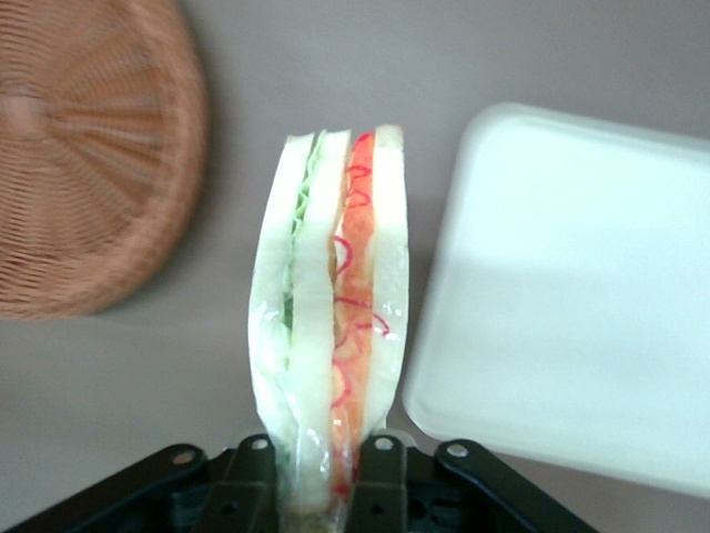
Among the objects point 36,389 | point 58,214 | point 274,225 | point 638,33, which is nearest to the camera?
point 274,225

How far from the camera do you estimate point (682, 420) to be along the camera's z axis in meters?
0.349

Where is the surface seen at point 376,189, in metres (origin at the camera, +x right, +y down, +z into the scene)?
(0.006, -0.027, 0.138)

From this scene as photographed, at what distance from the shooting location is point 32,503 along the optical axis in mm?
421

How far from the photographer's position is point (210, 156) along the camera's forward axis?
1.070 ft

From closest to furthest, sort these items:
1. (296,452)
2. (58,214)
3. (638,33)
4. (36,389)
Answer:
(296,452) < (638,33) < (58,214) < (36,389)

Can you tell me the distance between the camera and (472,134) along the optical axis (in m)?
0.310

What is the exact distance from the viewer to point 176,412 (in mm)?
385

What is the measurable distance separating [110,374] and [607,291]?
1.385 feet

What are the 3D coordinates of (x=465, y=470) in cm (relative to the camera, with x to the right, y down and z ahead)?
(2.6, 4.8, 10.3)

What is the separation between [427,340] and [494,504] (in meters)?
0.258

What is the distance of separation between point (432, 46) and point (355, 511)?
30.1cm

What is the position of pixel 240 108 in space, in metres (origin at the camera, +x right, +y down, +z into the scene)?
(-0.087, -0.121, 0.316)

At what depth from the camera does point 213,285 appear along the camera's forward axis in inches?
13.85

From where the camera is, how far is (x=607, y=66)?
294 millimetres

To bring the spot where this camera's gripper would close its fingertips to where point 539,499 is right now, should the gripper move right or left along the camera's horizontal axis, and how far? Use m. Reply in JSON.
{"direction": "right", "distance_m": 0.052}

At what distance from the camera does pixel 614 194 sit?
0.312 metres

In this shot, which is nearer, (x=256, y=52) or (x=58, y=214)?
(x=256, y=52)

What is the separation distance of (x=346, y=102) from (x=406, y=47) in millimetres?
56

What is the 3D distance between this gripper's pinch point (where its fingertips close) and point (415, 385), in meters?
0.208

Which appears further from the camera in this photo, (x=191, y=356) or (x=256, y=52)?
(x=191, y=356)

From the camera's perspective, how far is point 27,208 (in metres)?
0.337

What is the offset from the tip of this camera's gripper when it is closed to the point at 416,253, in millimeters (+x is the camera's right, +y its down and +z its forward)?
(58, -67, 171)

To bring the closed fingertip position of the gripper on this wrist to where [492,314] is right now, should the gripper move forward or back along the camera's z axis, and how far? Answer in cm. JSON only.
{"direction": "forward", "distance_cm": 17.7}

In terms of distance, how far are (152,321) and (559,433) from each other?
357 mm

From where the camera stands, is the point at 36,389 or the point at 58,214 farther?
the point at 36,389
